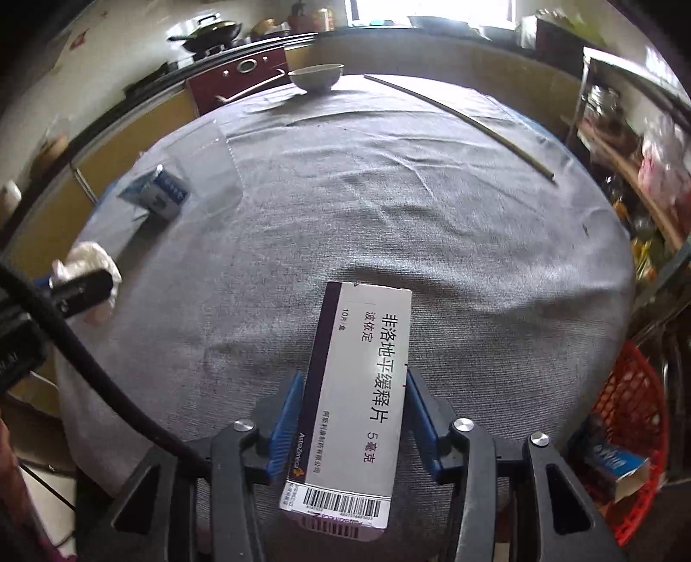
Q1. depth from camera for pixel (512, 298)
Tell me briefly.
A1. Roughly 0.139 meters.

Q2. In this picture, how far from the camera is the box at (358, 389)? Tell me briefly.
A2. Depth: 0.111 meters.

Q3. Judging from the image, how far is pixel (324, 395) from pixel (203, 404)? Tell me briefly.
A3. ~0.077 meters

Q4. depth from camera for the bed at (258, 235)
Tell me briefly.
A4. I can't spot any bed.

